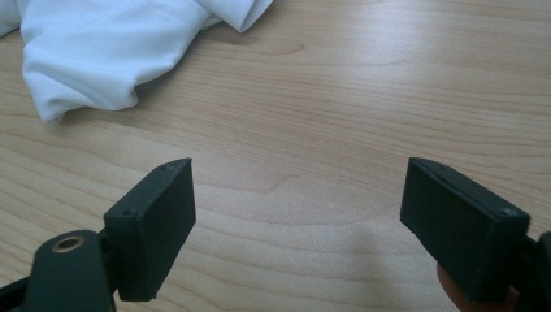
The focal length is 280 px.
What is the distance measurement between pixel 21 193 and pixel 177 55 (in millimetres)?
116

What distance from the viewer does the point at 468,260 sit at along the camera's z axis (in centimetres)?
6.9

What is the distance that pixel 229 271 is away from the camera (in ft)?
0.407

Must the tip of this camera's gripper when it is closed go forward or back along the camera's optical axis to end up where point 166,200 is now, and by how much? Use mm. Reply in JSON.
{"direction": "back", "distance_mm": 37}

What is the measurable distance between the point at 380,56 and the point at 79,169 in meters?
0.191

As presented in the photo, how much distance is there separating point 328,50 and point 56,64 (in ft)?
0.536

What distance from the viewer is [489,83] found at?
0.165 metres

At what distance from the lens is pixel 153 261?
0.069 metres

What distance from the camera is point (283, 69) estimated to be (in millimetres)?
181

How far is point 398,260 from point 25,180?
0.196m

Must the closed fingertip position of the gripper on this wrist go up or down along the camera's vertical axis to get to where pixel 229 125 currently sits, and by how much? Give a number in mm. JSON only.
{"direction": "up", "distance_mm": 24}

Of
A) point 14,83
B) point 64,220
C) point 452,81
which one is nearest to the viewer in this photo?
point 64,220

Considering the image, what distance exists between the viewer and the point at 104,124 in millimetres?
170

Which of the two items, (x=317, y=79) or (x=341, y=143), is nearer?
(x=341, y=143)

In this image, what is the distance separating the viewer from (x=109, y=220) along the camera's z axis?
0.063m

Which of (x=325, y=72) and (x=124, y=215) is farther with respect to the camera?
(x=325, y=72)

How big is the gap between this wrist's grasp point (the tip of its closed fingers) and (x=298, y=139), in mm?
46

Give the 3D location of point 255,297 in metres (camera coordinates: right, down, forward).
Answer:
(-0.008, 0.059, 0.118)

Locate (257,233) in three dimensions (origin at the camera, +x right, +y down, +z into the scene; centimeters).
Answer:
(-0.8, 3.6, 13.1)

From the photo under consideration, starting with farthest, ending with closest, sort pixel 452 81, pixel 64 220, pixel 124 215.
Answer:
pixel 452 81 → pixel 64 220 → pixel 124 215

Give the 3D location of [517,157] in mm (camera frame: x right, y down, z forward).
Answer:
(123, 1, 141)

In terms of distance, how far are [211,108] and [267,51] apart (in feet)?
0.188

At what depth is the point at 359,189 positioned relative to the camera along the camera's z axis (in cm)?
13.9

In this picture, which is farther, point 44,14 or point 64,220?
point 44,14

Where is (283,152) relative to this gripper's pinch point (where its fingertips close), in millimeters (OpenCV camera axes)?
(-4, -8, 39)

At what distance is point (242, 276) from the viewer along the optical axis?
0.402 ft

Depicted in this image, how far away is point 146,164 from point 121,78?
5.2cm
